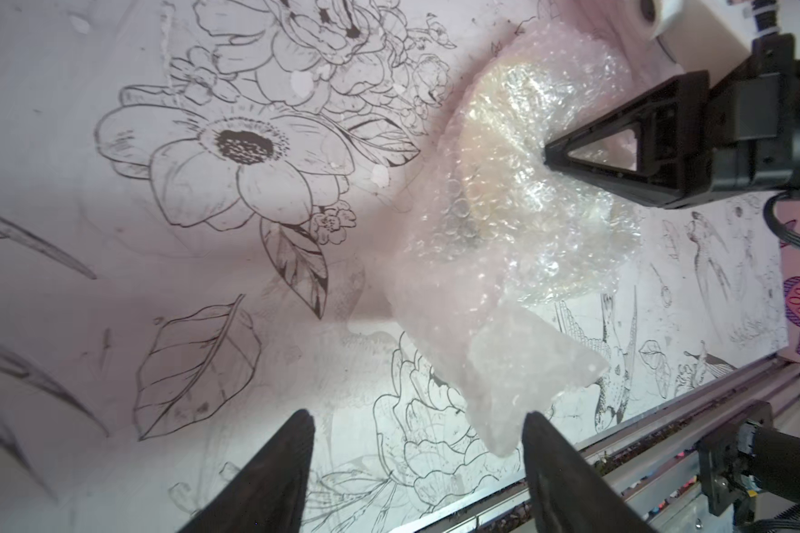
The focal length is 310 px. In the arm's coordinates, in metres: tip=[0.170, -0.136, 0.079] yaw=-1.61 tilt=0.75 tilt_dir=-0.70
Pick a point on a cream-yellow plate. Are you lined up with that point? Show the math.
Cream-yellow plate: at (500, 177)
Where the gripper would land, going straight down: (354, 373)
Error right in the picture ≈ 0.083 m
Error up in the picture ≈ 0.105 m
Picture right, in the arm's axes = (cos(yaw), sin(yaw)) = (cos(-1.61), sin(-1.61)) = (-0.039, -0.999)
Picture up, in the arm's axes = (-sin(yaw), cos(yaw)) = (0.999, -0.039)
Move = error right * picture right + error up * picture up = 0.083 * (-0.039, -0.999) + 0.105 * (0.999, -0.039) = (0.102, -0.087) m
New position = tip + move = (0.170, -0.136) + (0.102, -0.087) = (0.272, -0.223) m
Length of the move = sqrt(0.102^2 + (-0.087)^2) = 0.134 m
Lined up (within 0.02 m)? 0.134 >= 0.02, so no
